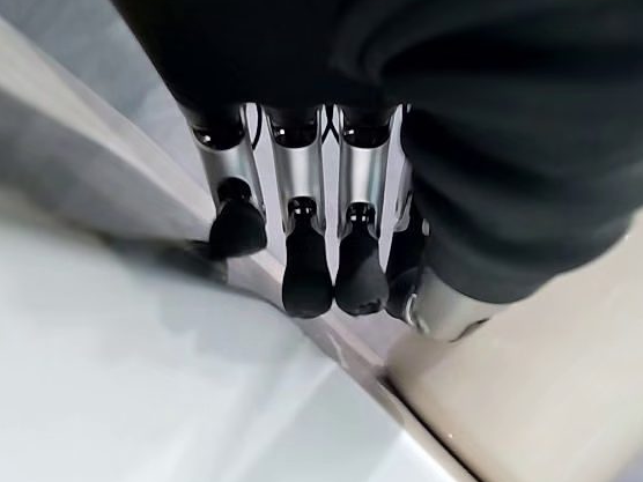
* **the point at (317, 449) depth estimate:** 3.1 inches
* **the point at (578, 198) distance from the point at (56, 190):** 4.0 inches
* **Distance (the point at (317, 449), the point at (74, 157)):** 4.0 inches
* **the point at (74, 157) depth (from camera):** 4.2 inches
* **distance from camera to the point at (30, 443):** 1.6 inches
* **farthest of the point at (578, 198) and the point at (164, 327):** the point at (164, 327)
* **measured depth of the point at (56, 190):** 3.3 inches
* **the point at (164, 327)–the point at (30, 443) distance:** 1.3 inches
